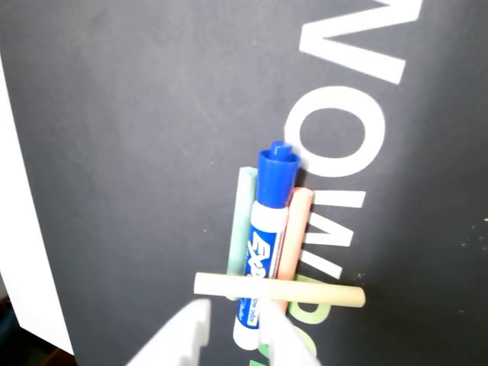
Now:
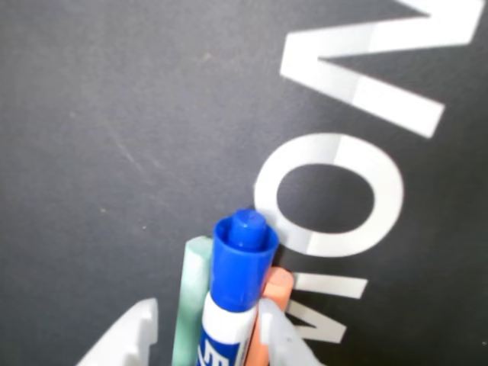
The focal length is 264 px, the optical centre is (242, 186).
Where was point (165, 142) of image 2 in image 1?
[226, 101]
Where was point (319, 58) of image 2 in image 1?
[323, 38]
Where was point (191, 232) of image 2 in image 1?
[242, 164]
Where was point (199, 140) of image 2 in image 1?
[248, 98]
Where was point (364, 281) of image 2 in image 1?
[364, 193]
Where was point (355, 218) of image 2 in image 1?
[353, 146]
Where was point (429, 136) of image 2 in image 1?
[398, 82]
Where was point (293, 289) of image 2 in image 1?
[313, 203]
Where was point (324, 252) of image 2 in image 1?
[333, 172]
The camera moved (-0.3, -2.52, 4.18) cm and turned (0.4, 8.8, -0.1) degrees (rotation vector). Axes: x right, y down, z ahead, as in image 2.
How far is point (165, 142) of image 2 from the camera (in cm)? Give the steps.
Match in image 1: (226, 101)
Lens distortion: small
Without the rotation = (226, 101) rotated by (-0.4, -8.8, 0.1) degrees = (185, 101)
Shift in y = 101 − 142 = -41 px
Pixels from centre = 101 − 186 = -85 px
Depth = (focal length × move down − pixels from centre × move ahead) / shift = (264 × (-2.52) − (-85) × 4.18) / (-41) = (-665.28 − (-355.3)) / (-41) = -309.98 / (-41) = 7.6 cm
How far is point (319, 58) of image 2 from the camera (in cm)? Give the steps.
Match in image 1: (323, 38)
Lens distortion: small
Without the rotation = (323, 38) rotated by (-0.4, -8.8, 0.1) degrees = (280, 45)
Shift in x = 280 − 319 = -39 px
Pixels from centre = 280 − 242 = 38 px
Depth = (focal length × move right − pixels from centre × move ahead) / shift = (264 × (-0.3) − 38 × 4.18) / (-39) = (-79.2 − 158.84) / (-39) = -238.04 / (-39) = 6.1 cm
